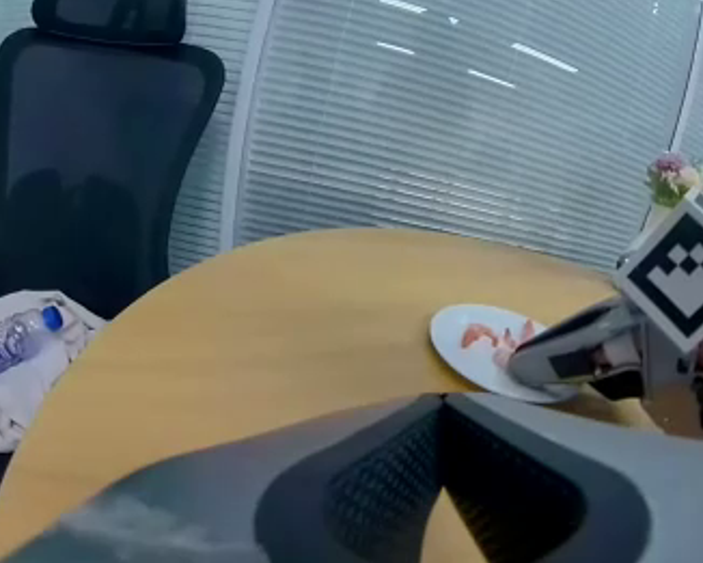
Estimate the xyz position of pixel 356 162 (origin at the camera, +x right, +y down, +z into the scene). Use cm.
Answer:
(0.6, -25.3, 67.1)

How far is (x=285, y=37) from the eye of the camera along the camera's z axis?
1.843 ft

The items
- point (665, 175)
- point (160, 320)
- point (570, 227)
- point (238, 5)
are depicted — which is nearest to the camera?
point (160, 320)

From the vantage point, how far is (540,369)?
21.5cm

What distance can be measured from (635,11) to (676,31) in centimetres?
15.7

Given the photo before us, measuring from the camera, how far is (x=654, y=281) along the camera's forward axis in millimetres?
126

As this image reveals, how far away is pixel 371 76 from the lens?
586mm

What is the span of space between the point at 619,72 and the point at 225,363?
3.103 ft

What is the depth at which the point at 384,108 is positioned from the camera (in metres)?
0.613

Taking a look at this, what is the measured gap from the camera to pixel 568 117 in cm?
57.5

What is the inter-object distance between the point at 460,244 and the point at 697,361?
513mm

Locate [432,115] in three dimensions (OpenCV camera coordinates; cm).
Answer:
(16.1, -35.0, 61.0)

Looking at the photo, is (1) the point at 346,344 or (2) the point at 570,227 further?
(2) the point at 570,227

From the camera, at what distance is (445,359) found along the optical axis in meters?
0.257

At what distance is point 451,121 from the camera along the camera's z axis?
24.11 inches

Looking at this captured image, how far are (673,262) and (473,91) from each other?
615 mm

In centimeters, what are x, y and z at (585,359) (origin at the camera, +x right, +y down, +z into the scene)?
(15.2, 5.9, 18.3)

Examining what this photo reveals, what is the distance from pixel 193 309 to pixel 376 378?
165mm

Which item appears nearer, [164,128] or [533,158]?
[164,128]

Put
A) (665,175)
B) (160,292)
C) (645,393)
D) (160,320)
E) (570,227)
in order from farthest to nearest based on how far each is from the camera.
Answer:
1. (570,227)
2. (665,175)
3. (160,292)
4. (160,320)
5. (645,393)

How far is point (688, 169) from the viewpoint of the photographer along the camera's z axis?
1.165 feet

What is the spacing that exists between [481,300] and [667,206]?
436mm
